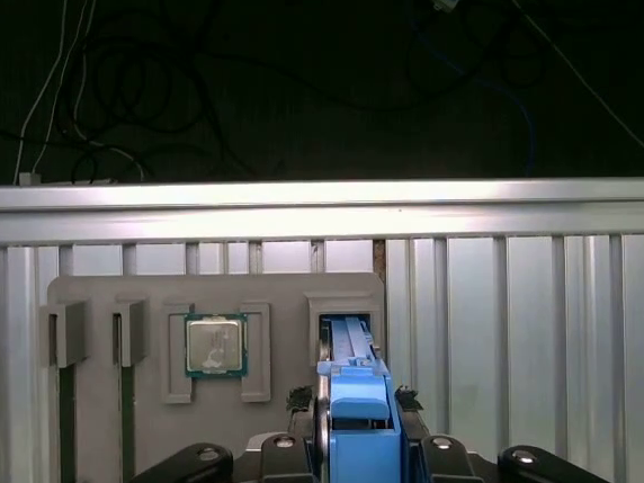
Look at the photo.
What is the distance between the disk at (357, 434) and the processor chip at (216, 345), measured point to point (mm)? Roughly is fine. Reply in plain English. I'd say 156 millimeters.
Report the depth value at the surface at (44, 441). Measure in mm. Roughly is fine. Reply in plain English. Looks like 279 millimeters.
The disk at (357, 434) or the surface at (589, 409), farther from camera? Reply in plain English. That would be the surface at (589, 409).
